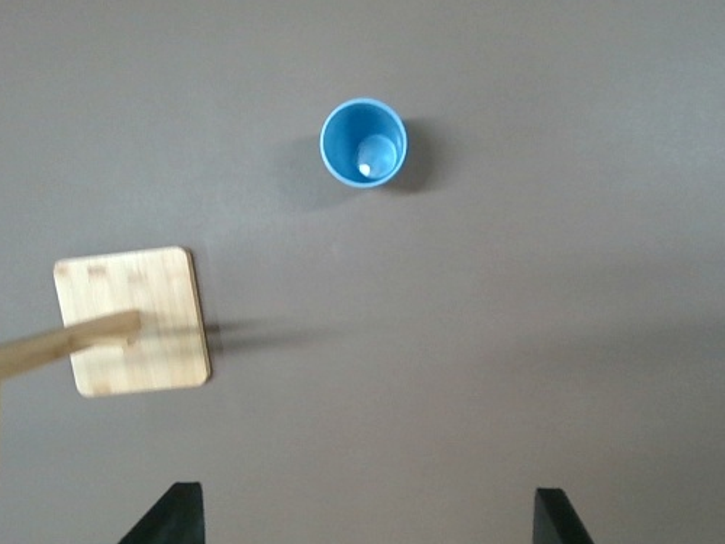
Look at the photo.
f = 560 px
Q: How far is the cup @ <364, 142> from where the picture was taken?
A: Around 62cm.
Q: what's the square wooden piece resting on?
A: the grey surface
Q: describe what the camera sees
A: A blue cup and a square wooden piece with a wooden bar above it are on a plain grey surface, with two dark gripper tips at the bottom edge.
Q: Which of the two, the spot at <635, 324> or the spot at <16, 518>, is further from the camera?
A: The spot at <16, 518>.
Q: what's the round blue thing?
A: a cup
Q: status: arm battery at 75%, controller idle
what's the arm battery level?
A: 75%
